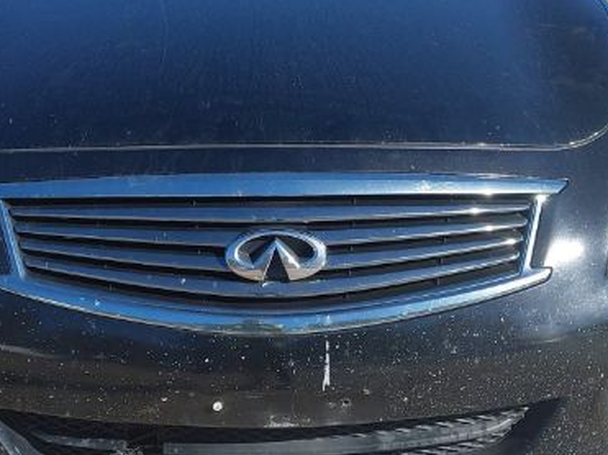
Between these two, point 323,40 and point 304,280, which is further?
point 323,40

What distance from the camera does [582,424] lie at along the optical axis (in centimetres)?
189

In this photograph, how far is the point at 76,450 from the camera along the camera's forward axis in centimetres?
190

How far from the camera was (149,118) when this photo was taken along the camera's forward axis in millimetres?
1881

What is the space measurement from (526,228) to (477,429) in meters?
0.39

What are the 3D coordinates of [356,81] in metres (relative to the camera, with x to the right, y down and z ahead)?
(0.10, -0.29, 2.00)

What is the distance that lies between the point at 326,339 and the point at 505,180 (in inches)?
16.7

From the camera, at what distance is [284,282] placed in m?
1.74

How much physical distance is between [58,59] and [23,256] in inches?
19.5

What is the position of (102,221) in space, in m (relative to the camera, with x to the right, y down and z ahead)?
(-0.35, -0.01, 1.78)

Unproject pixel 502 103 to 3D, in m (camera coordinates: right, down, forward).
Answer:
(0.38, -0.24, 1.97)

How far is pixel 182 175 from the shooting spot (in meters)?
1.77

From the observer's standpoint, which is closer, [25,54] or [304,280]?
[304,280]

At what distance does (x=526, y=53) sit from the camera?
2.16 metres

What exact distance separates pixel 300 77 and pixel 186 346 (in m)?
0.59

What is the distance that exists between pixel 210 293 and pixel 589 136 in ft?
2.54

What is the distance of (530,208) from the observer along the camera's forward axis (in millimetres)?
1820

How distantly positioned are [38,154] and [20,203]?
0.10 m

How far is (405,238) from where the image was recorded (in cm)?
178

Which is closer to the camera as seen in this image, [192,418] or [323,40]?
[192,418]

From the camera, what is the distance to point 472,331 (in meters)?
1.76
